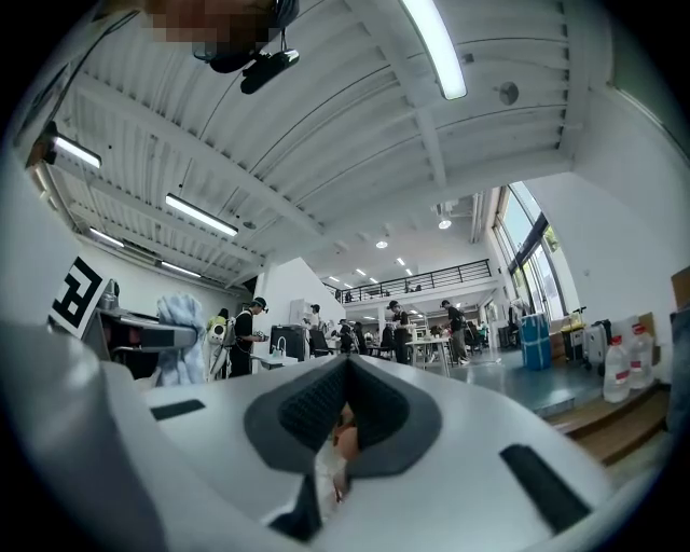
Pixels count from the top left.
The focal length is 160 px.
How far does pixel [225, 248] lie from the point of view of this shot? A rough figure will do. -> 307cm.
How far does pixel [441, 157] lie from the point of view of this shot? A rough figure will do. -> 135cm.
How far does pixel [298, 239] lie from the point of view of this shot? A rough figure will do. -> 308cm.
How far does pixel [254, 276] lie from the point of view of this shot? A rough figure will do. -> 421cm.
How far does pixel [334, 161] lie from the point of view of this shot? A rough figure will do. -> 165cm.
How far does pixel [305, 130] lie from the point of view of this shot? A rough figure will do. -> 129cm.
